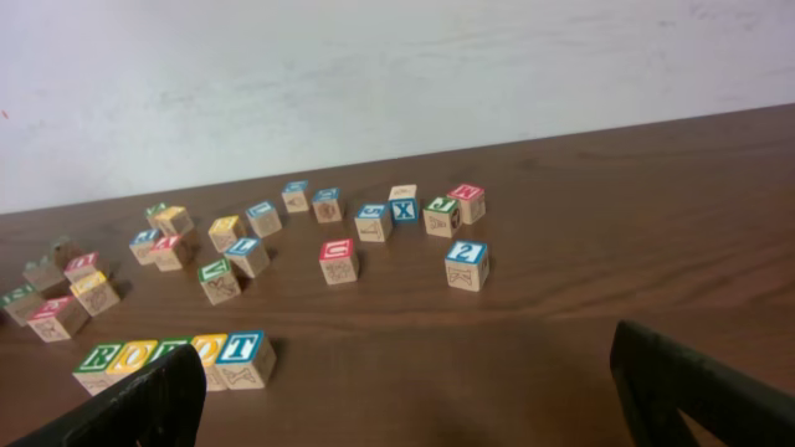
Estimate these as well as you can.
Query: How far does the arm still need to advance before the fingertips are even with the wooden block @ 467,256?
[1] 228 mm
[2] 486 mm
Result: 1
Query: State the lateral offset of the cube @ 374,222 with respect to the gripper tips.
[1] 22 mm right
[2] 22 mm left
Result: 2
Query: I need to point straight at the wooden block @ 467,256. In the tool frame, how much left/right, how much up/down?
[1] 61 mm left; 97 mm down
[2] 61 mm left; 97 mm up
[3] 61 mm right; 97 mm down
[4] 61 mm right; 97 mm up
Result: 3
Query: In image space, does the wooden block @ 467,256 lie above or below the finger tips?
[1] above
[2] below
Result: 1
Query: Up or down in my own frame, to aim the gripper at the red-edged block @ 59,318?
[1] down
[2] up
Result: 1
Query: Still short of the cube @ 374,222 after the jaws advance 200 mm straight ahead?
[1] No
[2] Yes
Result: 2
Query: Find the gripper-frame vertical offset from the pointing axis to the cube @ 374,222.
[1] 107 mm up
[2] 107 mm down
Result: 2
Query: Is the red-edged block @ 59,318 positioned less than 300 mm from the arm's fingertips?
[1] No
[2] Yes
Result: 1
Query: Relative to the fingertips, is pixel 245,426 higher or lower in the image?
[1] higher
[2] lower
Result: 2
